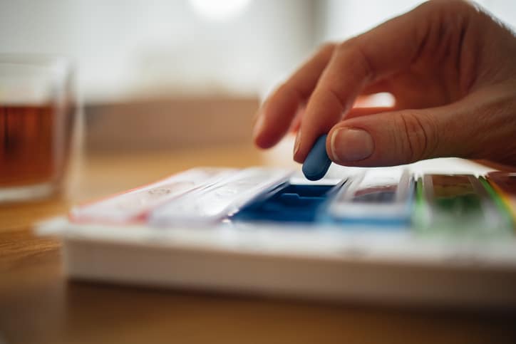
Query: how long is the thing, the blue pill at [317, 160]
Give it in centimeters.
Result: 1.8 centimetres.
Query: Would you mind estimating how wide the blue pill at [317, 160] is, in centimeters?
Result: 0.9 centimetres.
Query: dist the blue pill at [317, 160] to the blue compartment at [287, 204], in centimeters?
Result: 3.6 centimetres.
